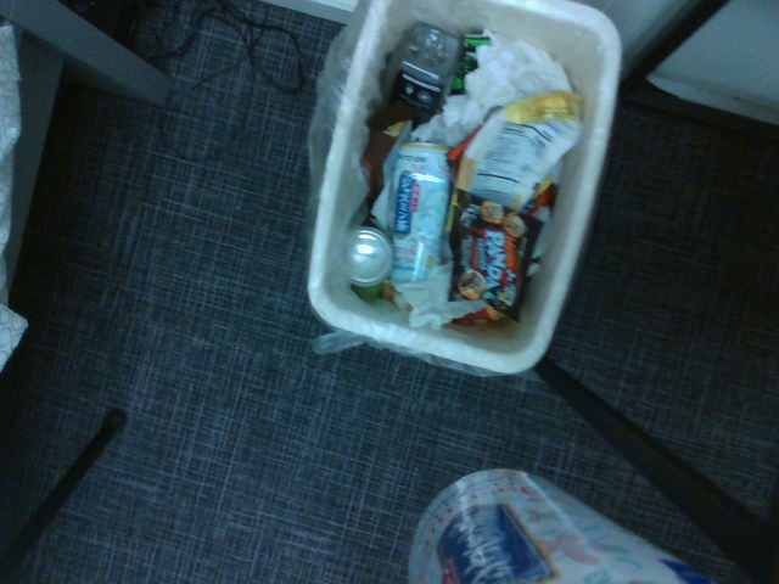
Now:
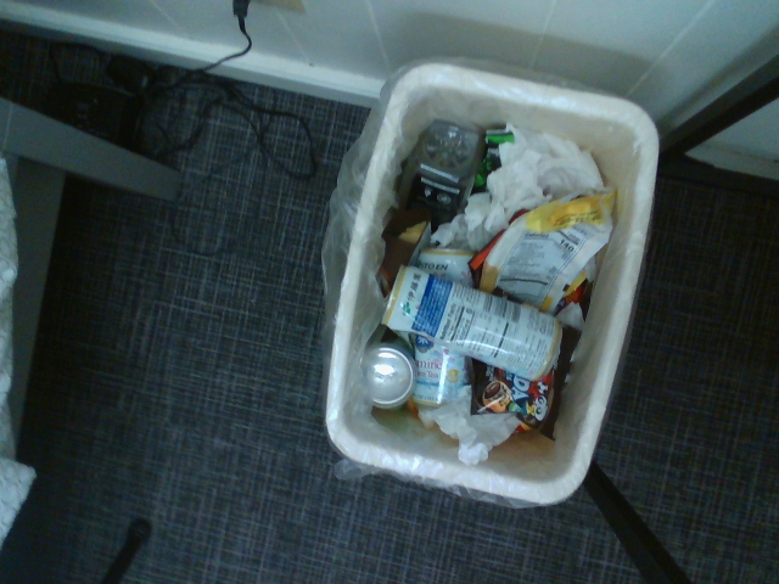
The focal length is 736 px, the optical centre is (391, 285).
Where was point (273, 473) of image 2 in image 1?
[249, 373]
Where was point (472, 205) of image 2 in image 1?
[451, 103]
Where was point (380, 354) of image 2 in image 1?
[360, 235]
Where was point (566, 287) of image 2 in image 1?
[536, 186]
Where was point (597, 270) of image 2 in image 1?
[563, 173]
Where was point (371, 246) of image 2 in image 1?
[356, 128]
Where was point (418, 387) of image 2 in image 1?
[394, 271]
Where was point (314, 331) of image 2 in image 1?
[296, 240]
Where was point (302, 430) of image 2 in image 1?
[279, 333]
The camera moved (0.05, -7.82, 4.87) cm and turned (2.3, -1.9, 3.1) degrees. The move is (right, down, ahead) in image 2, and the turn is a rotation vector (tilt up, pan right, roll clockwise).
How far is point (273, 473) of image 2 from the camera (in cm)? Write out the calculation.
Match in image 1: (249, 373)
Lens distortion: small
With the camera's turn undone = (249, 373) rotated by (-2.3, 1.9, -3.1) degrees = (279, 409)
Disparity in y = 409 - 473 = -64 px
Pixels from centre = 409 - 285 = 124 px
Depth = (focal length · move down - pixels from centre · move ahead) / disparity = (736 · (-7.82) - 124 · 4.87) / (-64) = (-5755.52 - 603.88) / (-64) = -6359.4 / (-64) = 99.4 cm
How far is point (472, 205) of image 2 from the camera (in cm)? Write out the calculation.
Match in image 1: (451, 103)
Lens distortion: small
With the camera's turn undone = (451, 103) rotated by (-2.3, 1.9, -3.1) degrees = (466, 130)
Disparity in y = 130 - 205 = -75 px
Pixels from centre = 130 - 285 = -155 px
Depth = (focal length · move down - pixels from centre · move ahead) / disparity = (736 · (-7.82) - (-155) · 4.87) / (-75) = (-5755.52 - (-754.85)) / (-75) = -5000.67 / (-75) = 66.7 cm
